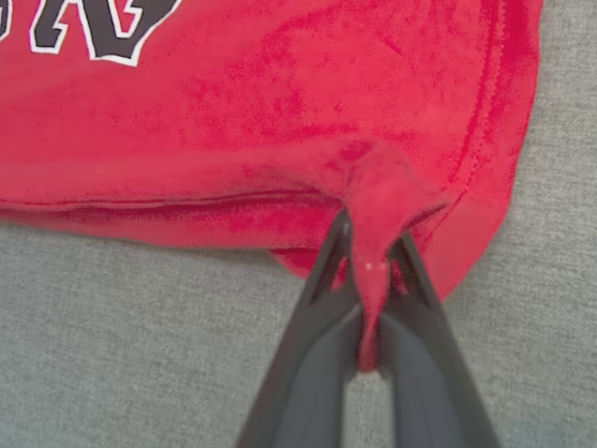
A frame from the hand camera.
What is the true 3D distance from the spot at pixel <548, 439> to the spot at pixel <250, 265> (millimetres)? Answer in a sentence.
The Euclidean distance from the spot at pixel <548, 439> to the spot at pixel <250, 265> measures 98 mm.
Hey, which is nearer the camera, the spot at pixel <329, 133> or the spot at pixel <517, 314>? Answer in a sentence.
When the spot at pixel <329, 133> and the spot at pixel <517, 314> are compared by distance to the camera, the closer is the spot at pixel <517, 314>.
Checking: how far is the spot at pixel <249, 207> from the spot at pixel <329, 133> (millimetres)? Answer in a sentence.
The straight-line distance between the spot at pixel <249, 207> and the spot at pixel <329, 133> is 35 mm.
